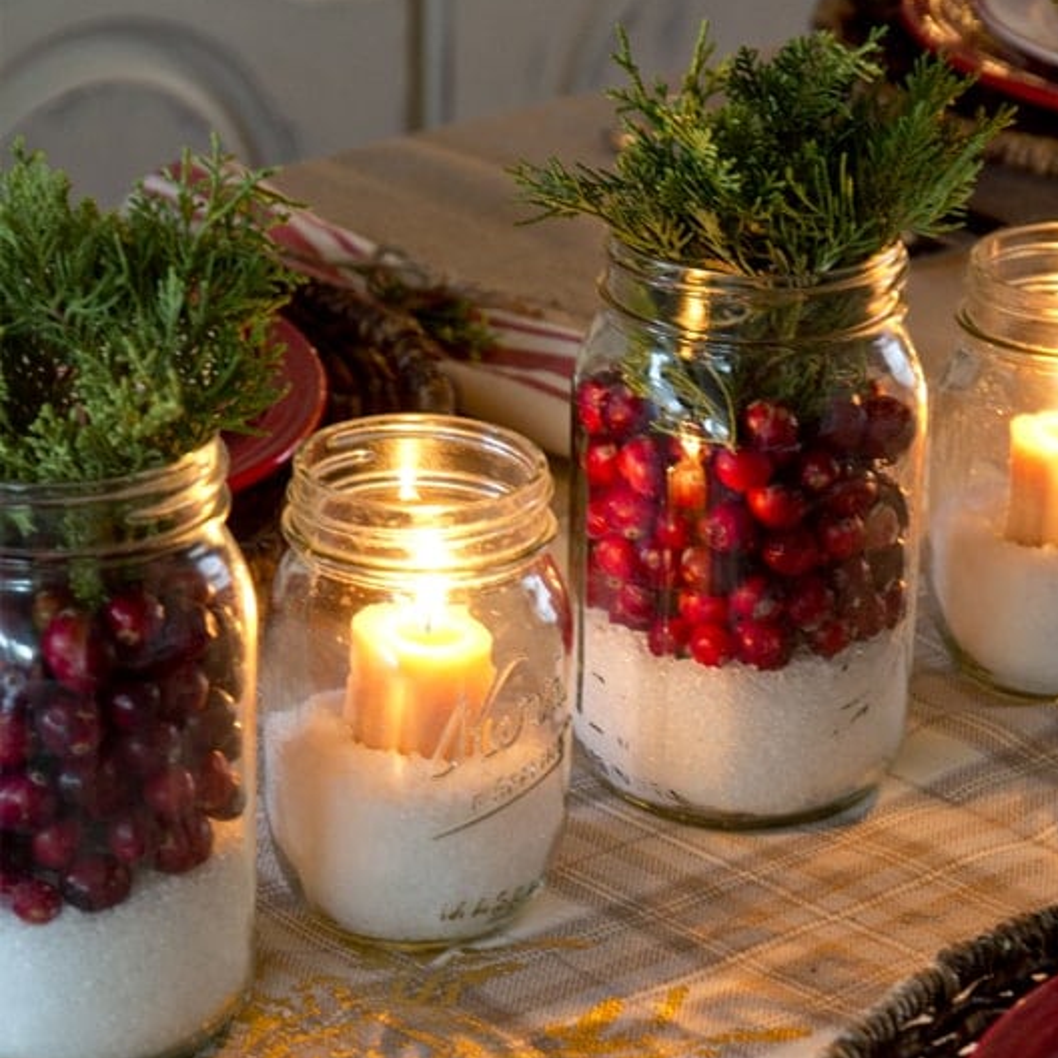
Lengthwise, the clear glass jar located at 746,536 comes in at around 0.16m.
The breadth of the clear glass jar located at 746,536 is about 0.10m.
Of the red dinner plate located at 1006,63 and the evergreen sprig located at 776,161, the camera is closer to the evergreen sprig.
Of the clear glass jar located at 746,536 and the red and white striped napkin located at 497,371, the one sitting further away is the red and white striped napkin.
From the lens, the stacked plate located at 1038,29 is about 1.57m away.
